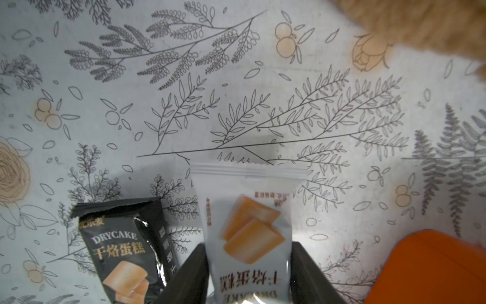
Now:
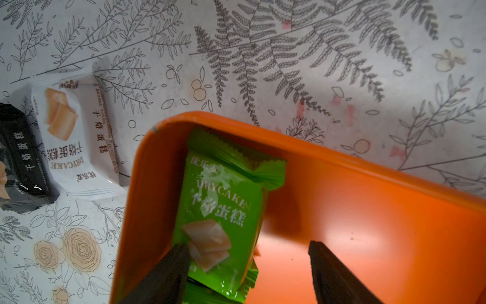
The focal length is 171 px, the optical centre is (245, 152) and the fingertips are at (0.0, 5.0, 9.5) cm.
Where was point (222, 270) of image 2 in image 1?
out of view
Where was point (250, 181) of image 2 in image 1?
out of view
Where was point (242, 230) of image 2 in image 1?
out of view
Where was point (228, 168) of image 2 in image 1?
out of view
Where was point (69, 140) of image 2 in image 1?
[256, 264]
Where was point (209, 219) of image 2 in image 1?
out of view
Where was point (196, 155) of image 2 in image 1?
out of view
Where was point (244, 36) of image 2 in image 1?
[469, 149]
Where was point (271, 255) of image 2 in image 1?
out of view
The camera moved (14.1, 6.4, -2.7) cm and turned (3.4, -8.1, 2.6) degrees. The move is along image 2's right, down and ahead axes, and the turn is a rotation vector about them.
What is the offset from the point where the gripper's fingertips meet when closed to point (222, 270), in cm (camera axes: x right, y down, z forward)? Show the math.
In image 1: out of view, so can't triangulate
Estimated depth ≈ 8.9 cm
Right of the camera ≈ -1.2 cm
Down from the camera ≈ 5.7 cm
Offset = (right, down, depth) - fingertips = (-1.2, 5.7, 8.9) - (0.0, 5.0, 9.5) = (-1.2, 0.7, -0.6) cm
Between the fingers? yes
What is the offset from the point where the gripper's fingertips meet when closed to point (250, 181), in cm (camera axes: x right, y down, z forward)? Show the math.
In image 1: out of view, so can't triangulate
Estimated depth ≈ 8.2 cm
Right of the camera = (x - centre x) · depth / focal length = (250 - 245) · 8.2 / 171 = 0.2 cm
Down from the camera = (y - centre y) · depth / focal length = (181 - 152) · 8.2 / 171 = 1.4 cm
Offset = (right, down, depth) - fingertips = (0.2, 1.4, 8.2) - (0.0, 5.0, 9.5) = (0.2, -3.6, -1.3) cm
Between the fingers? no
